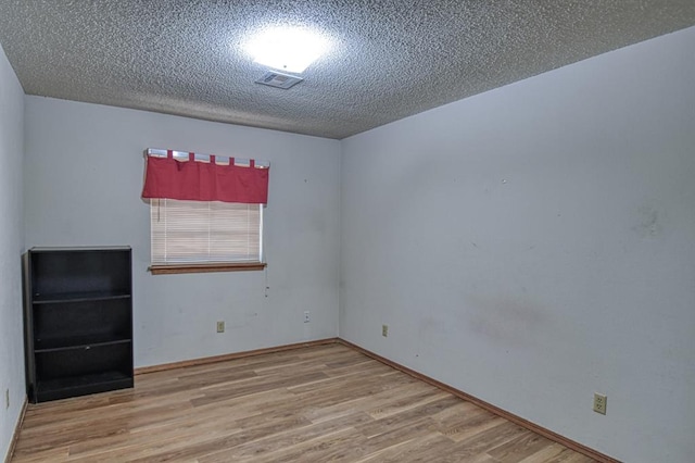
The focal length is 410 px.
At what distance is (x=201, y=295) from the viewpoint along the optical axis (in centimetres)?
394

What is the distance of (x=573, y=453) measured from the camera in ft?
7.99

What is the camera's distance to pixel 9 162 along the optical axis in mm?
2490

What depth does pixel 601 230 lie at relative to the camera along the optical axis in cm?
238

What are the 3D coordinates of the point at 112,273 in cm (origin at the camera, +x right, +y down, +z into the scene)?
(-202, 36, 350)

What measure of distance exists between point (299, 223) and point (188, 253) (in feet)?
3.98

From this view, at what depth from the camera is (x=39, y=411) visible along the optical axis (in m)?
2.88

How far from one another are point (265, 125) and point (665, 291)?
11.5ft

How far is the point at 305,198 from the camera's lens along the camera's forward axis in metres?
4.58

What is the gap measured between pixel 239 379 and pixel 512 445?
2222 mm

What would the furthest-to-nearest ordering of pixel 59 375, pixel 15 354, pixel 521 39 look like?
pixel 59 375 > pixel 15 354 > pixel 521 39

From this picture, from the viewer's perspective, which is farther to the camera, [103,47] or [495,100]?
[495,100]

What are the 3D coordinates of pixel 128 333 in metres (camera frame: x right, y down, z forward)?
(-1.82, 0.85, 3.39)

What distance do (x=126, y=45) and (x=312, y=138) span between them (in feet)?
8.10

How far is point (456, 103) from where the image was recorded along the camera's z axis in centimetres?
330

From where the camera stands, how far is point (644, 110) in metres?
2.19

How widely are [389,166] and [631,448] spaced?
2.81m

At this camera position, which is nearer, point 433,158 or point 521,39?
point 521,39

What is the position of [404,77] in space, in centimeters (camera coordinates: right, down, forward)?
(39, -104, 276)

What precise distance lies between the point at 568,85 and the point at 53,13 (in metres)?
2.83

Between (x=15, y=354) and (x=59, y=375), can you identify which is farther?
(x=59, y=375)

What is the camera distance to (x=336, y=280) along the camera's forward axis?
482 cm

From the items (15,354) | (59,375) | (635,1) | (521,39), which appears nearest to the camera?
(635,1)
